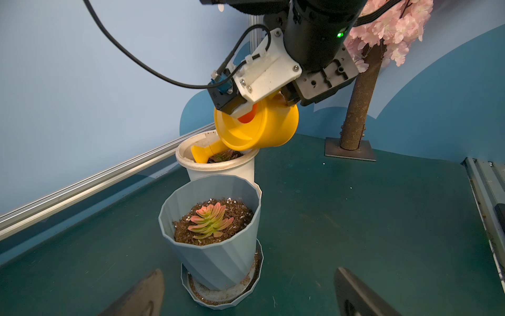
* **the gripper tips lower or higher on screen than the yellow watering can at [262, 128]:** Lower
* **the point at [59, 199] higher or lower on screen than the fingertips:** Higher
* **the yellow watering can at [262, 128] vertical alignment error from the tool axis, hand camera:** Up: 3 centimetres
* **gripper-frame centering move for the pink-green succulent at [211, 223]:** Left: 5 centimetres, then down: 9 centimetres
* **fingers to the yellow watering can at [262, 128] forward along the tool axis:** 16 centimetres
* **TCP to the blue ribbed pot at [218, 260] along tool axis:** 7 centimetres
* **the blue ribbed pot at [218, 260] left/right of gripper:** Left
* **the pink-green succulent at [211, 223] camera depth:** 25 centimetres
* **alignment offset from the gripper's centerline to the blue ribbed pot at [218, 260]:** Left: 3 centimetres, then down: 8 centimetres
